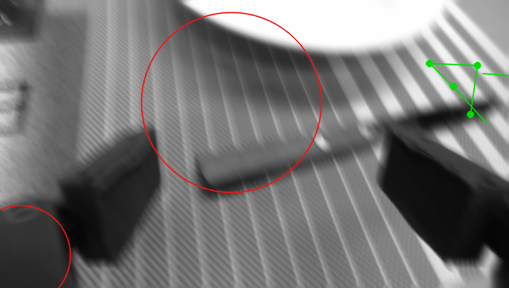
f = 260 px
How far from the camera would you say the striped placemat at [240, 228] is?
That's 12 centimeters.
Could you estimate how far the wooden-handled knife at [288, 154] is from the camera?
Around 13 centimeters.
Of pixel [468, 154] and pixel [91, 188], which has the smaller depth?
Pixel [91, 188] is nearer the lens.
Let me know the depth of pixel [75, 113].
Maybe 88 centimeters.
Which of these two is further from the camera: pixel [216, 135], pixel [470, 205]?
Pixel [216, 135] is farther.
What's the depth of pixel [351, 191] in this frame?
I'd estimate 13 centimeters.
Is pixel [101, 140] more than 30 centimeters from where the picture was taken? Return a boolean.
False
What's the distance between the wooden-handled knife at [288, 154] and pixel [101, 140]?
Somewhere around 9 centimeters.
